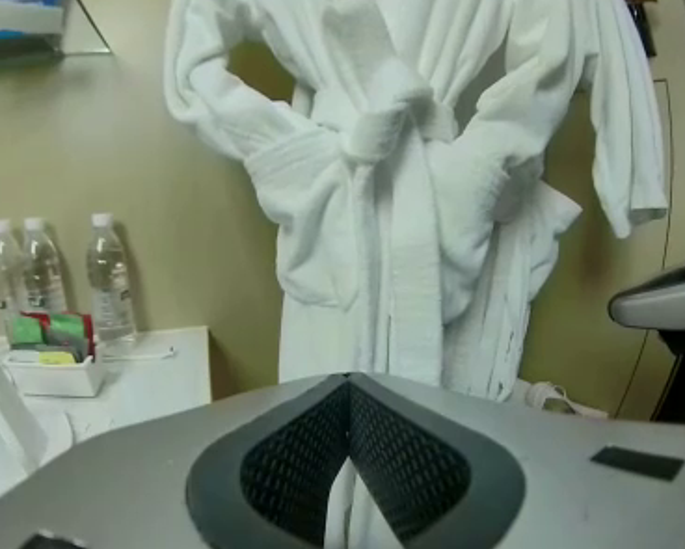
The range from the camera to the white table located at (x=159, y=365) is 36 centimeters.
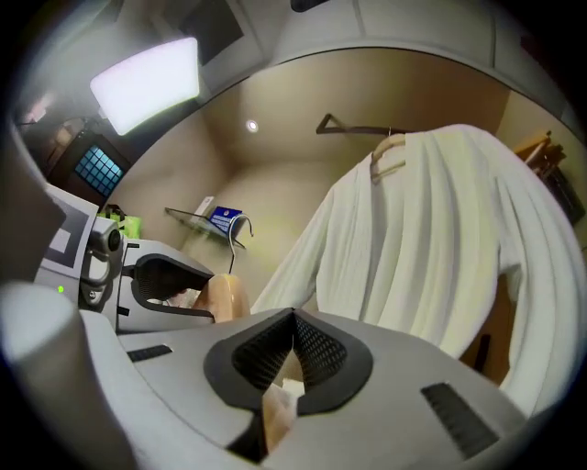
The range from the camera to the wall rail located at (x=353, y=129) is 43 centimeters.
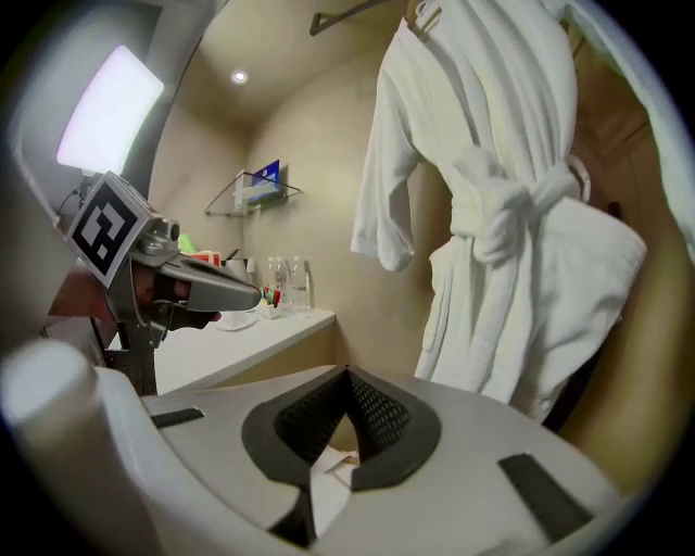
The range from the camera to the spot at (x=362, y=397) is 9 centimeters.
